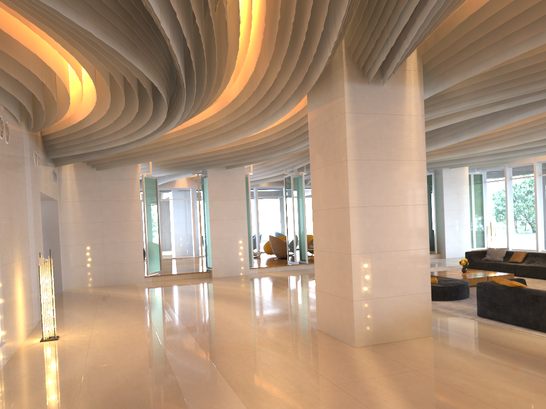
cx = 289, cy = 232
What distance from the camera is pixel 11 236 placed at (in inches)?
277

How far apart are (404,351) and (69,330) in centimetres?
569

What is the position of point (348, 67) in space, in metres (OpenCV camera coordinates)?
(0.78, -2.17, 6.24)

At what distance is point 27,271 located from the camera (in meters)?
8.19

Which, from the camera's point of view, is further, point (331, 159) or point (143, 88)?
point (143, 88)

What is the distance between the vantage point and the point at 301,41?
5.28 metres

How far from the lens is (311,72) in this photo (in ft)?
20.7

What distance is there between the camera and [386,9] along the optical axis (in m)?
4.67

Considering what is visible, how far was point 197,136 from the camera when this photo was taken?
35.9 ft

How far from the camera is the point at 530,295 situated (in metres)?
6.75

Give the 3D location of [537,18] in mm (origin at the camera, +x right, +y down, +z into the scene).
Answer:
(2514, -2162, 4797)

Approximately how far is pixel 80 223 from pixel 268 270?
6.12m

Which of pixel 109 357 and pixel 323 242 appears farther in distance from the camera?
pixel 323 242

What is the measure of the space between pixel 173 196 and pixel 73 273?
8.79 meters

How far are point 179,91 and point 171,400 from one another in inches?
178

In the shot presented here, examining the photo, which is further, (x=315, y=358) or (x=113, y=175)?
(x=113, y=175)

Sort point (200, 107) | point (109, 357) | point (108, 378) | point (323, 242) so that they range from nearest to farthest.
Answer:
1. point (108, 378)
2. point (109, 357)
3. point (323, 242)
4. point (200, 107)

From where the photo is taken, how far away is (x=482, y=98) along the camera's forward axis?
758cm

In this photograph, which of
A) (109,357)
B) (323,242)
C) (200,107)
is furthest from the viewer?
(200,107)

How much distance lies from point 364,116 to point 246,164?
8.55 metres

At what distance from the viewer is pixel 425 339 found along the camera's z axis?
21.5 feet

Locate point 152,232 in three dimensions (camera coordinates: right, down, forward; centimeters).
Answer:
(-444, 4, 1531)

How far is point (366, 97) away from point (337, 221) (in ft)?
5.65
